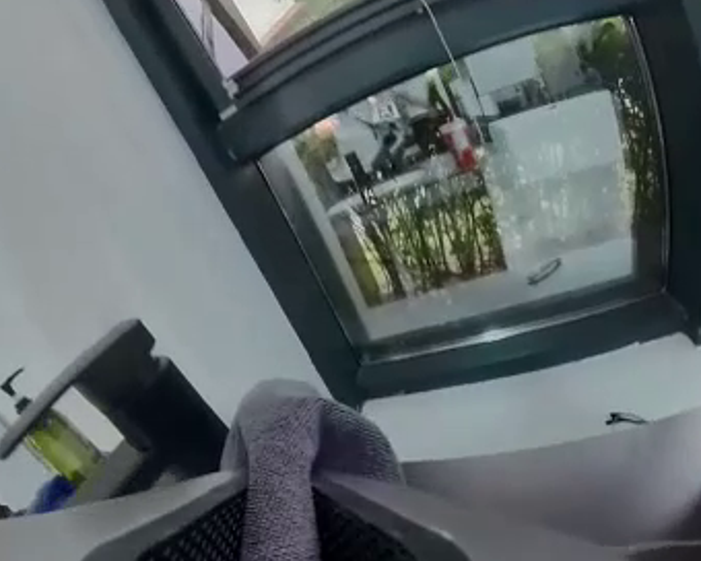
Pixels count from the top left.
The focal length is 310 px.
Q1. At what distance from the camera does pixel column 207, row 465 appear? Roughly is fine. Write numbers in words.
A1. fifteen centimetres

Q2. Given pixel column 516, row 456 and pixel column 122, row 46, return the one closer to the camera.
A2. pixel column 516, row 456

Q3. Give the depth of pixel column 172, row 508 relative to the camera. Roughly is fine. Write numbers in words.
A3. six centimetres

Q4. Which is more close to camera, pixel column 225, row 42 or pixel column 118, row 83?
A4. pixel column 118, row 83

